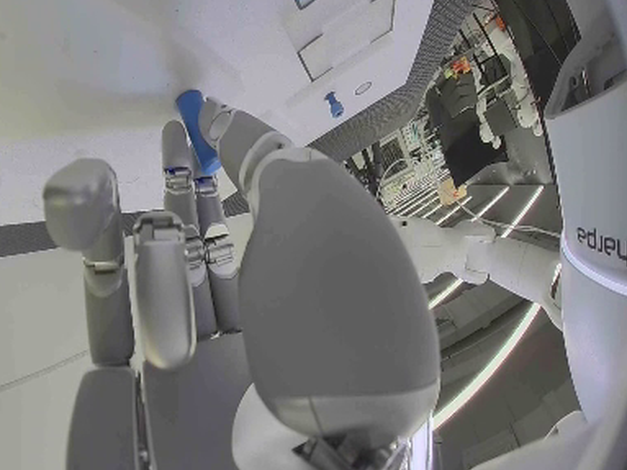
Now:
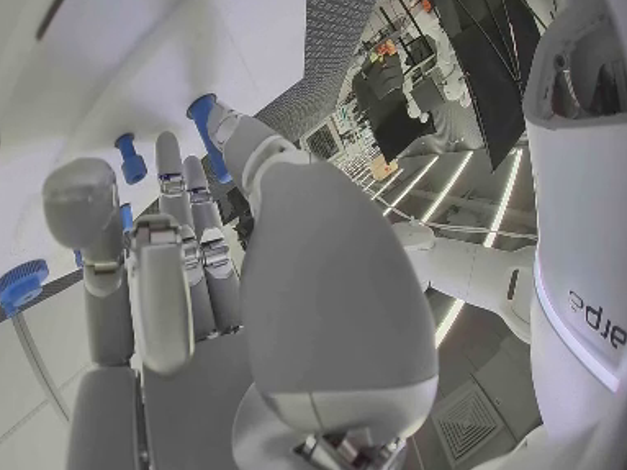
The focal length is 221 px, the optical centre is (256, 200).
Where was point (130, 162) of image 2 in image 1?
[335, 104]
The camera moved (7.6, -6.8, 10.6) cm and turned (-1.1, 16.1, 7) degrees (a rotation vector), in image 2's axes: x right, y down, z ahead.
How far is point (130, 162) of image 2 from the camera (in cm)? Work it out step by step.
Match in image 1: (335, 104)
Lens distortion: too large to triangulate
Estimated depth ≈ 10.5 cm
